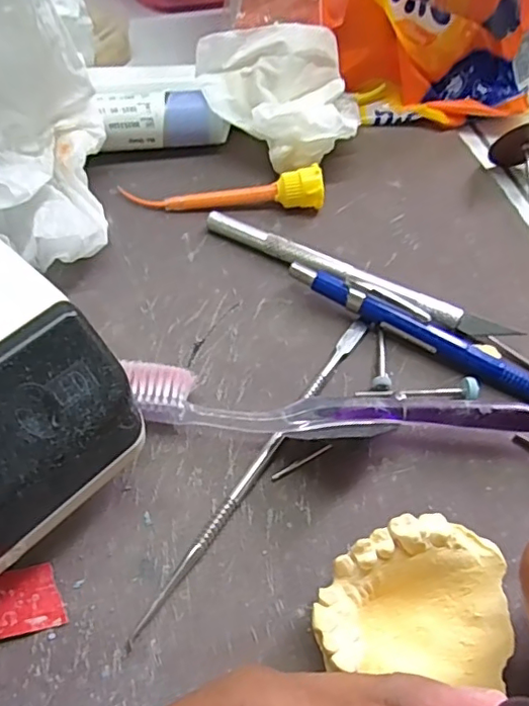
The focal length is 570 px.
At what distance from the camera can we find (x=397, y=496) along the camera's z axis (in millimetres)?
202

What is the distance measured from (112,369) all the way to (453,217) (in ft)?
0.641

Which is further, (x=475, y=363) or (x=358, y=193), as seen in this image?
(x=358, y=193)

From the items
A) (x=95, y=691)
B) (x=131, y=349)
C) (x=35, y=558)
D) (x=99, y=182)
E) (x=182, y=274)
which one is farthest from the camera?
(x=99, y=182)

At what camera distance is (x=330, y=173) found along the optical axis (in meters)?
0.299

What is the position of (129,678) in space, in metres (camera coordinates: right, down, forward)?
(-0.041, 0.099, 0.159)

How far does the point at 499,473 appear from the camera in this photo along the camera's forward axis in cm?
21.2

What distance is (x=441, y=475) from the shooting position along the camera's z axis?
209mm

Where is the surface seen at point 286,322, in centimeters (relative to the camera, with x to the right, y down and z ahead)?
(0.9, -1.0, 24.4)

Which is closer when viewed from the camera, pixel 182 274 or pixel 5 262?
pixel 5 262

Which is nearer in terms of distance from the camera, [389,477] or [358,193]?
[389,477]

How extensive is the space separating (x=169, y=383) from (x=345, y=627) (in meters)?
0.102

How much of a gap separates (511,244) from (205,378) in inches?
6.24

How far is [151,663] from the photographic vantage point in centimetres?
16.2

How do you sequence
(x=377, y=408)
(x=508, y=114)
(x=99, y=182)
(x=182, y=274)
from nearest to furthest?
(x=377, y=408) → (x=182, y=274) → (x=99, y=182) → (x=508, y=114)

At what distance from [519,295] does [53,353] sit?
203 mm

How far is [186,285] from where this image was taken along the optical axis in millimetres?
250

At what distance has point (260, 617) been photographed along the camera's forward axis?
0.173 meters

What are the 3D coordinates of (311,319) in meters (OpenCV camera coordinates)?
(0.019, -0.011, 0.246)

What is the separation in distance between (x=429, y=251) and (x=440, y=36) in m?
0.111

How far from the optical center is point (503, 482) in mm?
210

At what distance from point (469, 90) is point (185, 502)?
0.875 ft

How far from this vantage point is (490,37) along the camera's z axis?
1.073 feet
